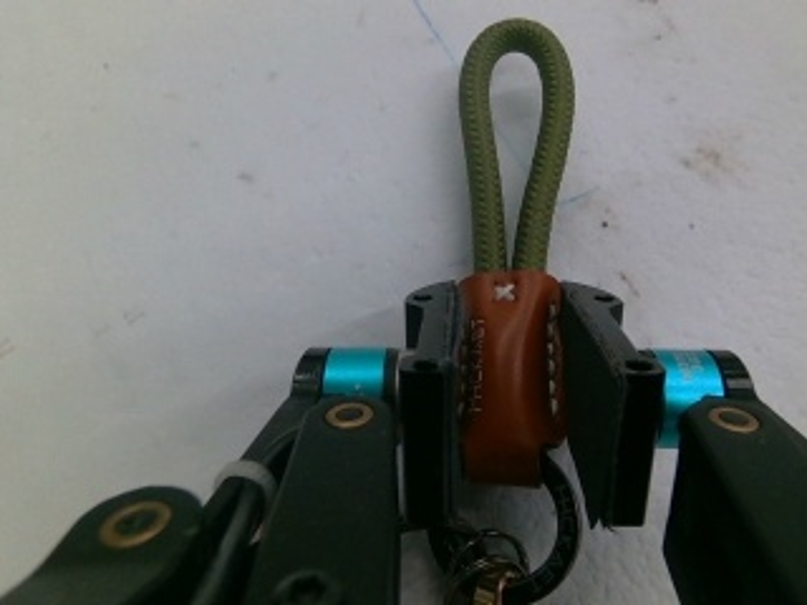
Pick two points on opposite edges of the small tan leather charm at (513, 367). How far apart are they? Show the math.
True size ≈ 3.5 cm
Edges: (513, 270), (513, 482)
Size in pixels = 482 − 270 = 212 px
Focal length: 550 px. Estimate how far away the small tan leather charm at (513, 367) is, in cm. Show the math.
Depth = focal length × true size ÷ size in pixels = 550 × 3.5 ÷ 212 = 9.1 cm
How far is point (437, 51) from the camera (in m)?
0.15
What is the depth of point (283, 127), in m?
0.14
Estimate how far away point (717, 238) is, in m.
0.13
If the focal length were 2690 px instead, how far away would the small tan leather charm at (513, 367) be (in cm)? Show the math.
Depth = focal length × true size ÷ size in pixels = 2690 × 3.5 ÷ 212 = 44.4 cm
